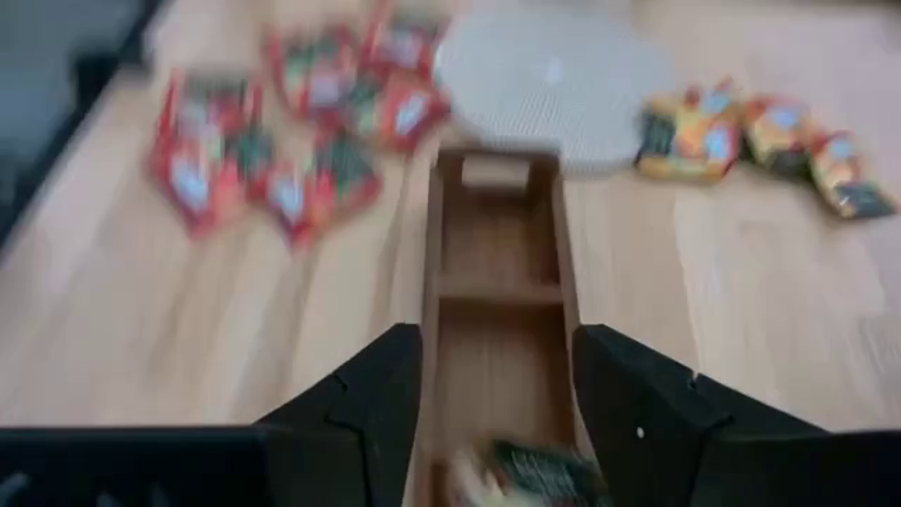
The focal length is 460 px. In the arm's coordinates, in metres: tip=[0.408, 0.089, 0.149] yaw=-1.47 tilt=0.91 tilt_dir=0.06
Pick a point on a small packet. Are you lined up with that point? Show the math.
Small packet: pixel (855, 196)
Going straight down, the gripper lands at: (457, 442)
Gap right in the image ≈ 0.296 m
Gap up in the image ≈ 0.174 m
Image right, in the arm's axes = (cos(yaw), sin(yaw)) = (cos(-1.47), sin(-1.47)) = (0.101, -0.995)
Image up, in the arm's axes = (-sin(yaw), cos(yaw)) = (0.995, 0.101)
Move = gap right × image right + gap up × image up = 0.296 × (0.101, -0.995) + 0.174 × (0.995, 0.101) = (0.203, -0.277) m
Goal = tip + move = (0.408, 0.089) + (0.203, -0.277) = (0.611, -0.188) m
Distance to move = √(0.203² + (-0.277)²) = 0.343 m
Lined up (within 0.02 m)? 0.343 ≥ 0.02, so no
